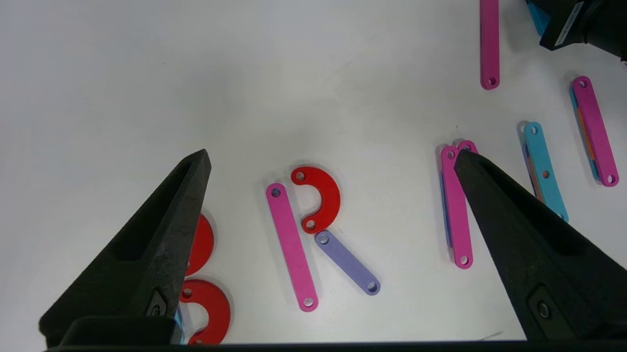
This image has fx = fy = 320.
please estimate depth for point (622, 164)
366 mm
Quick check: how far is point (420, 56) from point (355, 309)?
281 mm
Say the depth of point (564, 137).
360 mm
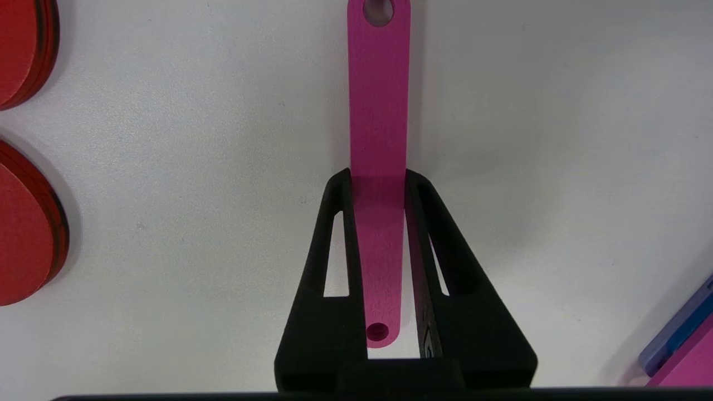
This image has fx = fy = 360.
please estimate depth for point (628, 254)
133 mm
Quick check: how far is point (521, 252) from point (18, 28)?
177 mm
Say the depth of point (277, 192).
128 mm
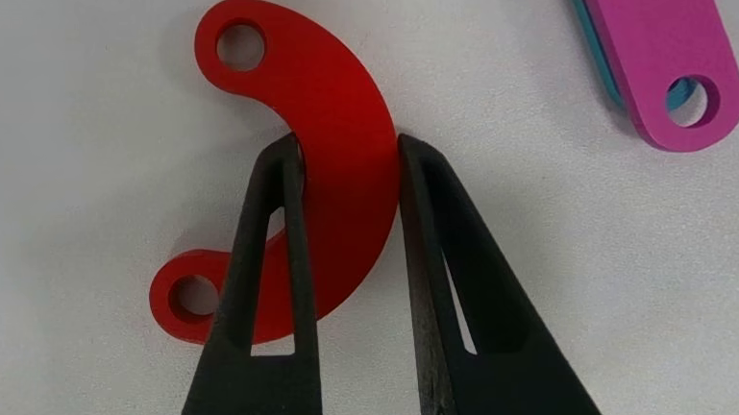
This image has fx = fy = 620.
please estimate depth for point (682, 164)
115 mm
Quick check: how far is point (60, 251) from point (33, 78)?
32 mm
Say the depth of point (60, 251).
111 mm
